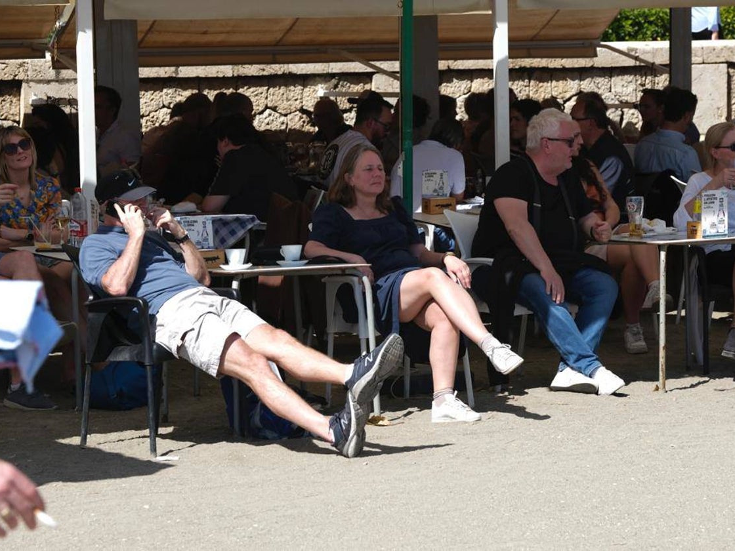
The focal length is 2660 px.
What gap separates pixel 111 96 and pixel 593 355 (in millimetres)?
6596

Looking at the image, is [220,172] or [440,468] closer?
[440,468]

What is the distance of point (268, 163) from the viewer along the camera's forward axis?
14309 mm

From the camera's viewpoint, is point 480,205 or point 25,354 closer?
point 25,354

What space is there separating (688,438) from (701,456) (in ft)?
1.98

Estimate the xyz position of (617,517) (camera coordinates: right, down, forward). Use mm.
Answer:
(751, 729, 8001)

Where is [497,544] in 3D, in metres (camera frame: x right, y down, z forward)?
(0.37, 0.76, 7.51)

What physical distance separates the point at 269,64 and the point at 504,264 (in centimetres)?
1549

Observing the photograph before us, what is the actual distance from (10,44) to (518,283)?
11906 millimetres

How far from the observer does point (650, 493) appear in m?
8.53

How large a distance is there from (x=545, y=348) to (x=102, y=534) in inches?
283

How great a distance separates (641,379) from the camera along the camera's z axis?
12.8 m

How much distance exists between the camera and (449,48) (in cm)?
2608

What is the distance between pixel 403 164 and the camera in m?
13.5

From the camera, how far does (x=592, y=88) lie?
31.0 metres

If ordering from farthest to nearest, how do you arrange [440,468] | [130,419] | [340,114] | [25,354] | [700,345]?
[340,114] → [700,345] → [130,419] → [440,468] → [25,354]

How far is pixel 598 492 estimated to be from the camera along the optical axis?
8.57 metres

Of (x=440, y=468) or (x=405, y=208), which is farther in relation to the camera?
(x=405, y=208)

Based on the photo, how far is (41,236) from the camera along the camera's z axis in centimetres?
1223

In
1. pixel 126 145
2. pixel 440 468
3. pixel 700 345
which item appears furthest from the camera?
pixel 126 145

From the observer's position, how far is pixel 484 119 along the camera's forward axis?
1987cm

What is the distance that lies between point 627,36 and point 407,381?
70.0 feet

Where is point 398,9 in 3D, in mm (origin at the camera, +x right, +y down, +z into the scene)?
(170, -1485, 14854)
